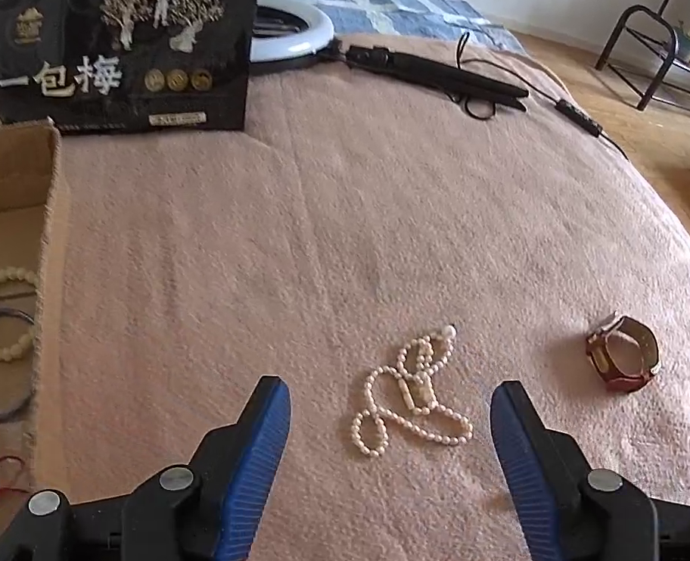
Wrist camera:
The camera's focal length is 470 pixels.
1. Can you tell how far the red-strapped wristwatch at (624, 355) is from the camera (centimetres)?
~29.2 centimetres
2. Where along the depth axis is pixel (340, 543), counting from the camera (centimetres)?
~19.4 centimetres
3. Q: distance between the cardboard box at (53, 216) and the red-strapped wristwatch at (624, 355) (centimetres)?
~37.4 centimetres
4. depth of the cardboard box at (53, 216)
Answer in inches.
~8.1 inches
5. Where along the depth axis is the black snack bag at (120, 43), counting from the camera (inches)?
~11.7 inches
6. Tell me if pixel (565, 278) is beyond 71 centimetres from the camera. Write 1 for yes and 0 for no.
0
